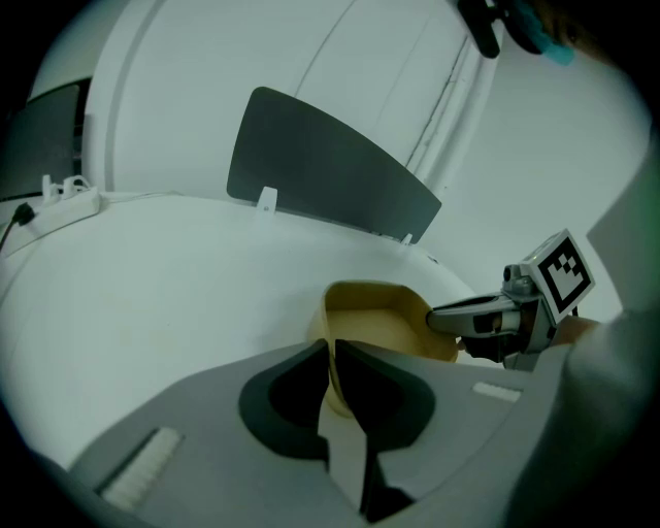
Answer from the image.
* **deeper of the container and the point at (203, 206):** point at (203, 206)
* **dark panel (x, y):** (330, 170)
